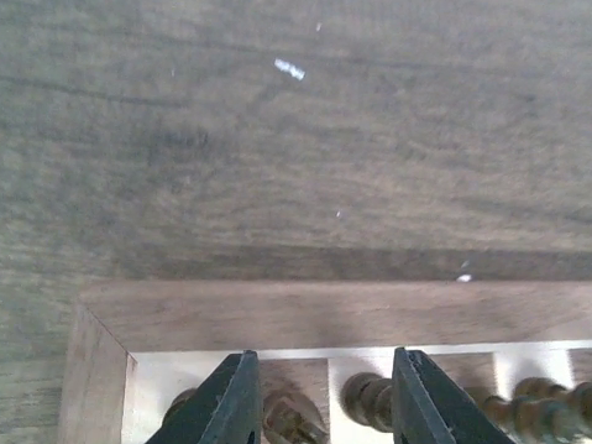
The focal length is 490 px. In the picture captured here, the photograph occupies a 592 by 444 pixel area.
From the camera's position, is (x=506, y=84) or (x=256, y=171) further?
(x=506, y=84)

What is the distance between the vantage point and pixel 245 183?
20.5 cm

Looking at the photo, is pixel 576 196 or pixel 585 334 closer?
pixel 585 334

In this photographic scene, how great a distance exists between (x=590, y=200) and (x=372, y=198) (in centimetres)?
11.0

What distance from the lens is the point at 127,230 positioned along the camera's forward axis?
193 mm

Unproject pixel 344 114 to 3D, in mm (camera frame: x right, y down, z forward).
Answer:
(22, -49, 221)

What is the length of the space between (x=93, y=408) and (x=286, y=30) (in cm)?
17.7

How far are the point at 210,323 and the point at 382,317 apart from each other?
5.9cm

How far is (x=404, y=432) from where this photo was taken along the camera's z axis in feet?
0.27

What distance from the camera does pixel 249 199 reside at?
0.20 m

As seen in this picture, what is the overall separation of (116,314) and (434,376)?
0.377ft

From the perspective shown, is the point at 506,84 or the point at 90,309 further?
the point at 506,84

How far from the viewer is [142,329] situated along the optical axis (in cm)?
16.0

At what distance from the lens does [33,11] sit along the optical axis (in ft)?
0.70

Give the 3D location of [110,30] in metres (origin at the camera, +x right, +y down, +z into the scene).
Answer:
(-0.083, -0.085, 0.217)

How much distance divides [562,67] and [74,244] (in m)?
0.25

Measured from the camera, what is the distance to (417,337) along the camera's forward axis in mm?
171

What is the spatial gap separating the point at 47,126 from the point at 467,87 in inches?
7.55

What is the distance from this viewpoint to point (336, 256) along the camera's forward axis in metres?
0.20

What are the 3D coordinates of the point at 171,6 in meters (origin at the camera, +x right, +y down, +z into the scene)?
(-0.058, -0.100, 0.224)

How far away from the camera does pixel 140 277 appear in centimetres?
18.8

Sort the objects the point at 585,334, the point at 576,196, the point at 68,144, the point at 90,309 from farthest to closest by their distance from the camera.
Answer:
the point at 576,196, the point at 68,144, the point at 585,334, the point at 90,309

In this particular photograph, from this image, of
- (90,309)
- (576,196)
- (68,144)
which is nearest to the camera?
(90,309)
